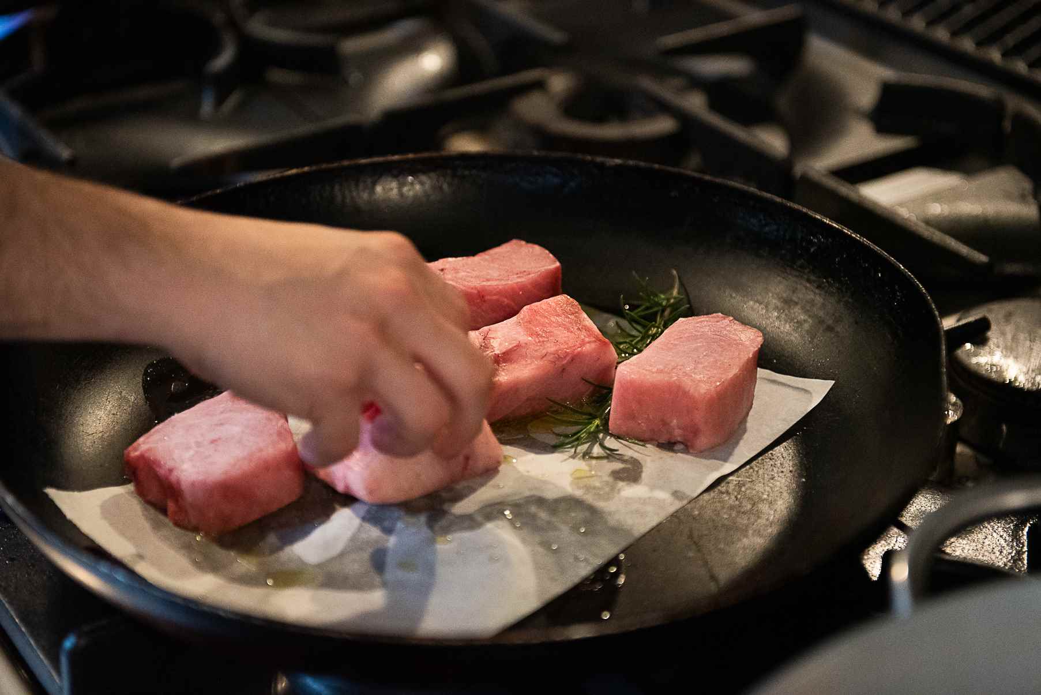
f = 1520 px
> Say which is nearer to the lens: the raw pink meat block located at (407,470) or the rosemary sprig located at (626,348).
In the depth comparison of the raw pink meat block located at (407,470) and the rosemary sprig located at (626,348), the closer one is the raw pink meat block.
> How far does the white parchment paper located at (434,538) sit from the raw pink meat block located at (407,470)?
The direct distance between the raw pink meat block located at (407,470) and the white parchment paper located at (434,538) works out to 0.025m.
